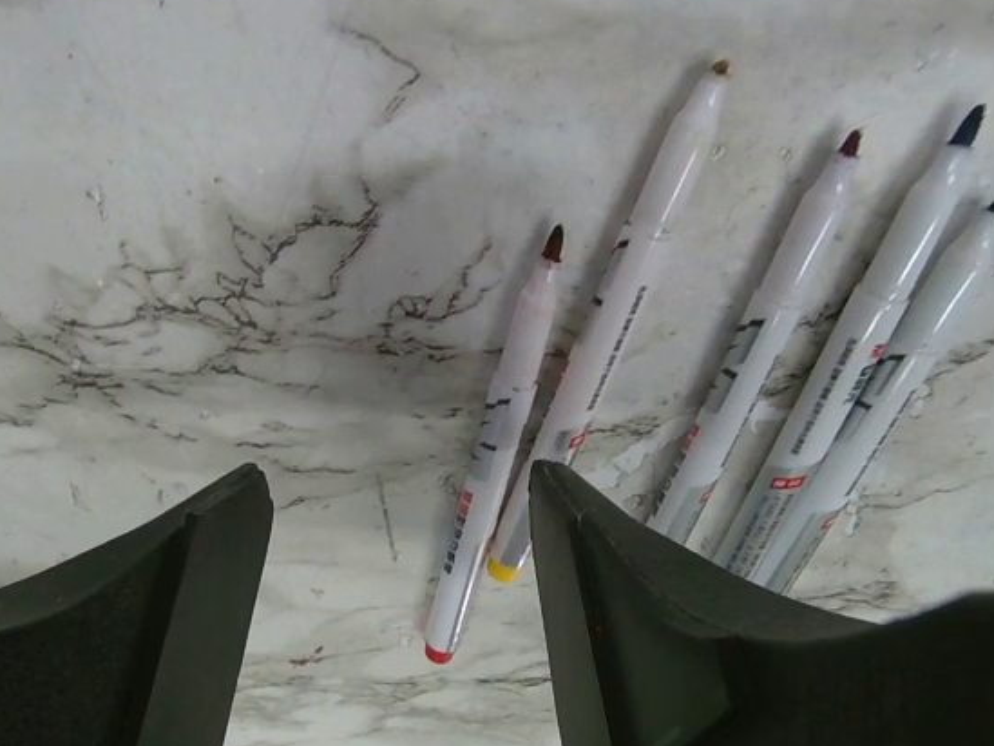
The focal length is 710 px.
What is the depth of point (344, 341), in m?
0.158
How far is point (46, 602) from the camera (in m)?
0.077
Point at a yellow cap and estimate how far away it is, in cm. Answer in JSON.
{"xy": [500, 573], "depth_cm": 18.5}
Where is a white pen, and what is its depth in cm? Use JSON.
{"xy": [688, 142], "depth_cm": 12.6}
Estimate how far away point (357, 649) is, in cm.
22.1
